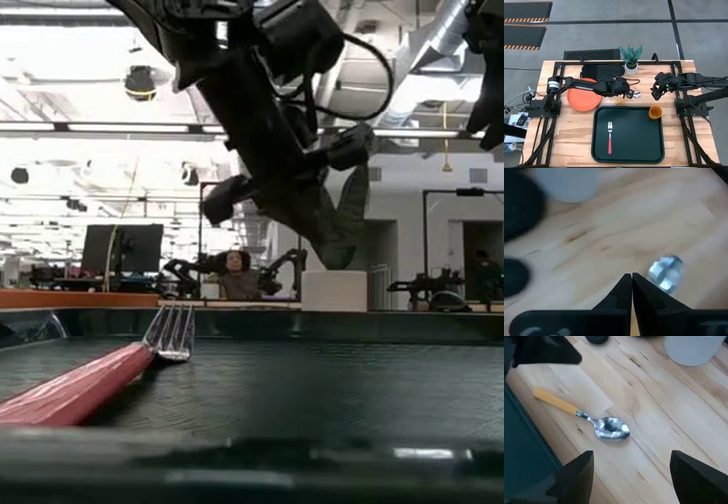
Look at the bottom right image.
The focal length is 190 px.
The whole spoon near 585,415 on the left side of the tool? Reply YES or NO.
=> YES.
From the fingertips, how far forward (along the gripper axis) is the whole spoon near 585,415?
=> Along the tool axis, the whole spoon near 585,415 sits beyond the tool tip by 21.7 cm.
